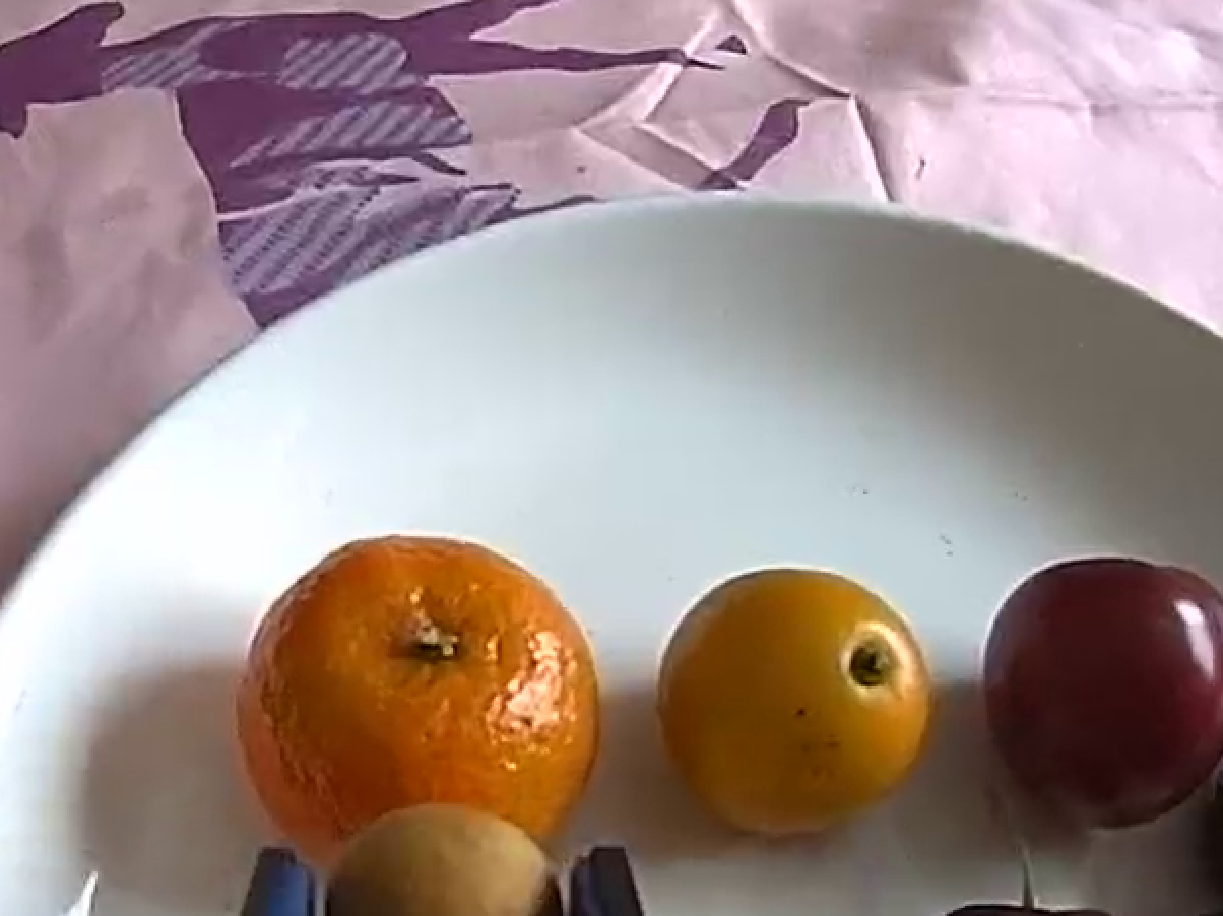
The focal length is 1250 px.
Turned upside down by a half turn, would the image show the red plum in its left half? Format: JSON

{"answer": "yes"}

To make space for a caption beside the red plum, away from the yellow-orange fruit at (791,697), should the image be padded on the left or right edge? Format: JSON

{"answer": "right"}

Reading the image from left to right, which do you come to first, the mandarin at (421,697) or the yellow-orange fruit at (791,697)? Format: JSON

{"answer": "the mandarin"}

Suppose you trimmed away the right half of the picture. Would most of the mandarin at (421,697) remain? Format: JSON

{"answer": "yes"}

